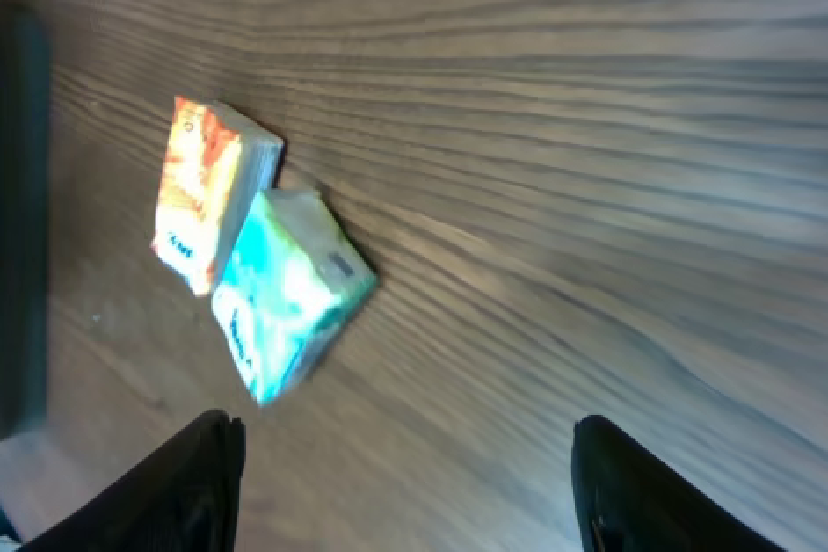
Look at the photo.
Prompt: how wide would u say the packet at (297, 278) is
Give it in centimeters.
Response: about 5.2 centimeters

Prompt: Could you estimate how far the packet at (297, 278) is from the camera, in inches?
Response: about 7.8 inches

